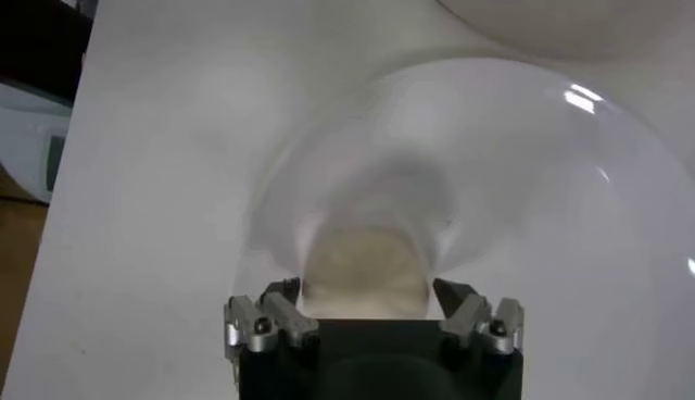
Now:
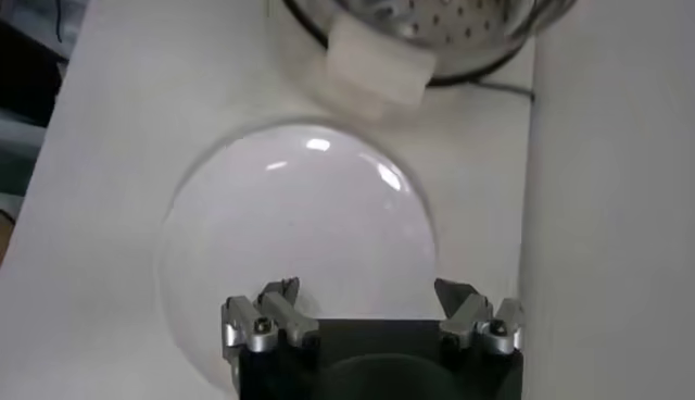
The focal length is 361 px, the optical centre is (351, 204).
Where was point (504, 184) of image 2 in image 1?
out of view
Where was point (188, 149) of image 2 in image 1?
[274, 115]
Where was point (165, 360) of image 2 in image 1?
out of view
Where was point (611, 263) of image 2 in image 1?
out of view
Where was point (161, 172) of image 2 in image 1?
[235, 154]
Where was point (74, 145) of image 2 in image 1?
[113, 121]
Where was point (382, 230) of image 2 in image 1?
[608, 235]
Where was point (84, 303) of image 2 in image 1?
[138, 363]
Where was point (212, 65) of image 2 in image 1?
out of view
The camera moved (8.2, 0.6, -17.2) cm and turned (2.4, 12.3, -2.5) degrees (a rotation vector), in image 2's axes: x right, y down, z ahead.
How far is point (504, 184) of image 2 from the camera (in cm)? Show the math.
In image 1: out of view, so can't triangulate
Estimated depth ~ 50.8 cm
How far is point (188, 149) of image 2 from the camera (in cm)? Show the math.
In image 1: (274, 115)
Lens distortion: small
Corrected for the turn = (274, 115) rotated by (-2.4, -12.3, 2.5) degrees = (193, 120)
Parallax in y = 120 - 149 = -29 px
Pixels from centre = 120 - 204 = -84 px
Depth = (focal length * move down - pixels from centre * move ahead) / parallax = (361 * 0.6 - (-84) * (-17.2)) / (-29) = (216.6 - 1444.8) / (-29) = -1228.2 / (-29) = 42.4 cm
